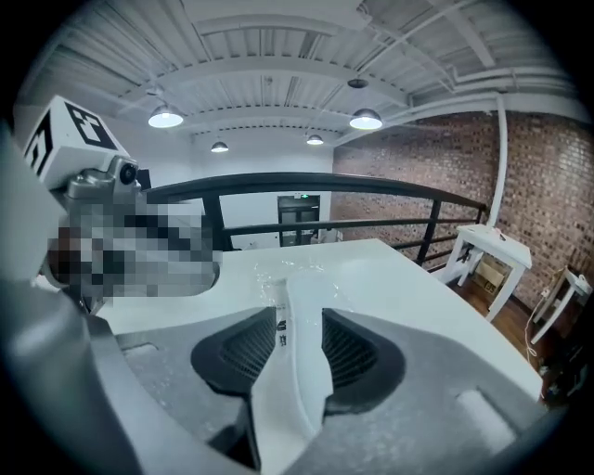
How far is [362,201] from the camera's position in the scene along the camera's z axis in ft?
13.36

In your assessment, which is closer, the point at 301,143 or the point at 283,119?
the point at 283,119

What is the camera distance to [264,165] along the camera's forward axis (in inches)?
191.55

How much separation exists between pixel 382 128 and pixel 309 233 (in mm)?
4600

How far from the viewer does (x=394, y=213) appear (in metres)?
2.90

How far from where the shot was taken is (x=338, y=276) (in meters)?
0.30

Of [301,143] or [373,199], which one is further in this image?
[301,143]

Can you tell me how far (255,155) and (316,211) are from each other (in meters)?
3.40

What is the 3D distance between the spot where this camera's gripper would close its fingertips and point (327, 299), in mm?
154

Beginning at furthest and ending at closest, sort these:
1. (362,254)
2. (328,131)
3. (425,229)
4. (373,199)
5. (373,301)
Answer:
1. (328,131)
2. (373,199)
3. (425,229)
4. (362,254)
5. (373,301)

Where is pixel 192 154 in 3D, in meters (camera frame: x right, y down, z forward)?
(-3.928, -3.126, 3.971)

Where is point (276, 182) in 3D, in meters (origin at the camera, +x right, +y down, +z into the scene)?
(-0.086, -0.214, 0.503)

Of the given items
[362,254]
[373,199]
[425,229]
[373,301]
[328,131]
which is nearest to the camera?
[373,301]

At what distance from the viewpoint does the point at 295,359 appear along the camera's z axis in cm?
14.3

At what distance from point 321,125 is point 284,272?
5750 mm

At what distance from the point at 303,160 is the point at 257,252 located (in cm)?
563.5

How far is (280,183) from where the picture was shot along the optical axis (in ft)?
1.67

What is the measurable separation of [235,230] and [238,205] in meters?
5.15

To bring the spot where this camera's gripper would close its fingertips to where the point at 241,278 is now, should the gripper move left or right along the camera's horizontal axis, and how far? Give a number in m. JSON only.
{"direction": "left", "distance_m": 0.116}

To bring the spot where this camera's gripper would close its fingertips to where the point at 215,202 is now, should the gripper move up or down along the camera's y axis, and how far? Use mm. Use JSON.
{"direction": "up", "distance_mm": 194}

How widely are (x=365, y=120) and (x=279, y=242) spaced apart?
5.01m

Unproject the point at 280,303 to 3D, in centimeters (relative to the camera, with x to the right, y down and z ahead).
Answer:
(-3.2, 11.2, 22.8)

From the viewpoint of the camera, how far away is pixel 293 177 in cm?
50.6

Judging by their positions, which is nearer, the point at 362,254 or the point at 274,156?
the point at 362,254

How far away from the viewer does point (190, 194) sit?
44.4 cm

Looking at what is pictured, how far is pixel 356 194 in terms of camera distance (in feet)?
14.13

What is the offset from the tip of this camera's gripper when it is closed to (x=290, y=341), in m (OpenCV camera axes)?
(-0.004, 0.087, 0.059)
